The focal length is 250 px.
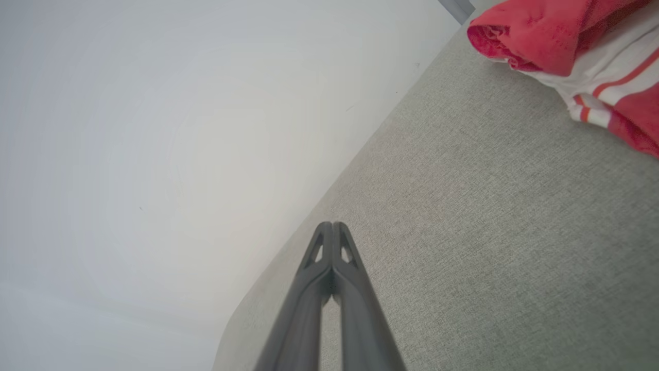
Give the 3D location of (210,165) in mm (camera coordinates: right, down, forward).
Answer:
(-257, -40, 551)

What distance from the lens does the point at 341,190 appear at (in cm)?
40.1

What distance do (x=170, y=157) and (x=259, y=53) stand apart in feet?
0.95

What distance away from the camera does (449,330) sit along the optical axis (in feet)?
0.53

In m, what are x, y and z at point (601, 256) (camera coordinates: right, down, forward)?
(0.133, 0.036, 0.117)

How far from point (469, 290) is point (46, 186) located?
31.08 inches

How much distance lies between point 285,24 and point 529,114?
1.378 feet

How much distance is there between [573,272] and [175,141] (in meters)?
0.60

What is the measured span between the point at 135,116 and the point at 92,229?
323 mm

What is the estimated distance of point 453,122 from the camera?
0.817 ft

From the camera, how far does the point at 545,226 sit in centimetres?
14.2

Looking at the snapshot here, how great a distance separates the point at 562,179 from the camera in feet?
0.47

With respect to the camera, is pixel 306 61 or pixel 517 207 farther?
pixel 306 61

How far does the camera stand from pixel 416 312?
7.34 inches

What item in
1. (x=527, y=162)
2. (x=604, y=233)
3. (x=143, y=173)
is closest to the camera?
(x=604, y=233)

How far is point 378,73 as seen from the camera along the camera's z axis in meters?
0.54

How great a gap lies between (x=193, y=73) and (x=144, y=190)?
0.29 m

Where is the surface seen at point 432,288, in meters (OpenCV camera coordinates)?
(0.076, 0.077, 0.185)

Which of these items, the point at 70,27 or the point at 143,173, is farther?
the point at 143,173

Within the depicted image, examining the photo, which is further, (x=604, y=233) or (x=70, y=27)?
(x=70, y=27)

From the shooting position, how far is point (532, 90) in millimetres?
189

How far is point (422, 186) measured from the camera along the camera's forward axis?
0.24 metres

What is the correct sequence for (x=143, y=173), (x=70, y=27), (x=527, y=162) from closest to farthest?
1. (x=527, y=162)
2. (x=70, y=27)
3. (x=143, y=173)
